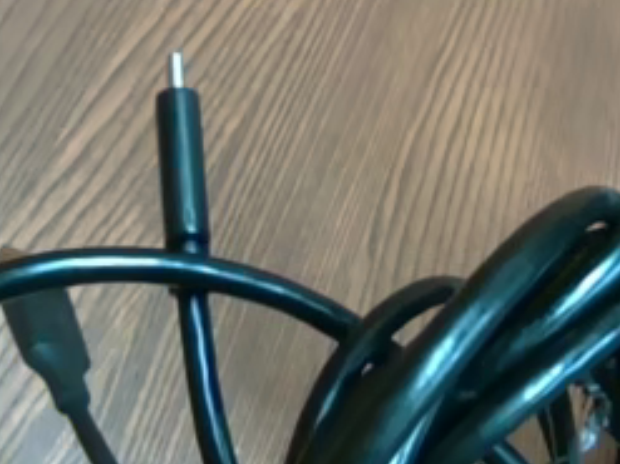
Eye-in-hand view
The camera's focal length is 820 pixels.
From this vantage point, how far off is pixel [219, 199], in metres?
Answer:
Around 0.423 m
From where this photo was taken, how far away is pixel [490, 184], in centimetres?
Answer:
Around 52.4 cm
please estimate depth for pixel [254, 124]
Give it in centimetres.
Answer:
Around 45.3 cm
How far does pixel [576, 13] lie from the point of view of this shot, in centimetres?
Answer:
Around 64.4 cm
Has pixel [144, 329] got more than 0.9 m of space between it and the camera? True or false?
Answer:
False
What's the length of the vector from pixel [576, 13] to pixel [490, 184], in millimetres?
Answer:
Around 204 mm
